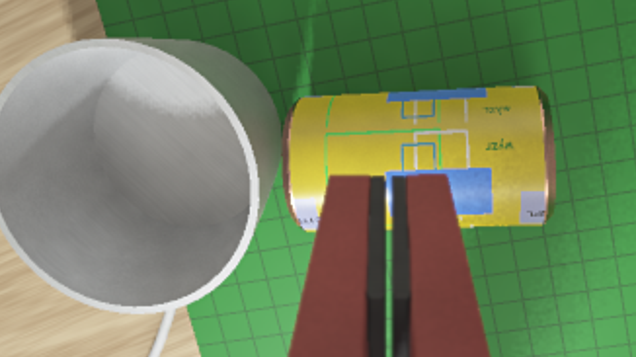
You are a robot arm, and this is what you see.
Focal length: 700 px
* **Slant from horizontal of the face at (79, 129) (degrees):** 82
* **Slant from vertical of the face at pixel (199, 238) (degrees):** 8
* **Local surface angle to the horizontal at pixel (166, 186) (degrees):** 0
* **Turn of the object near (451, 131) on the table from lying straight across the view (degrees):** 6
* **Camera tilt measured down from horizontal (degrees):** 68
